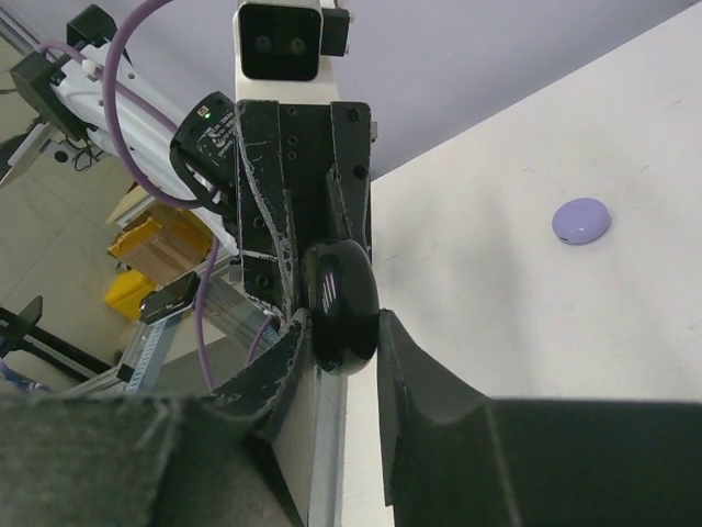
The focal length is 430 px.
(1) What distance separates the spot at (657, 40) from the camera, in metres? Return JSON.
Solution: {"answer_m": 0.524}
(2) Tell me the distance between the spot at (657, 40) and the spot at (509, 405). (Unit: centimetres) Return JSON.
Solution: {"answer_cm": 67.5}
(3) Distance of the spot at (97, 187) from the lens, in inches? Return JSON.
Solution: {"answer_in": 105.5}
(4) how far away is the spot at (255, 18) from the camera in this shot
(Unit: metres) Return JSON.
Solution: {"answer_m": 0.208}
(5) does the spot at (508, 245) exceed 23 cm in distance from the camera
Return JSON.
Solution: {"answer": true}
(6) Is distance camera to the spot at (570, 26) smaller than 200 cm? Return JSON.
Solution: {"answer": true}
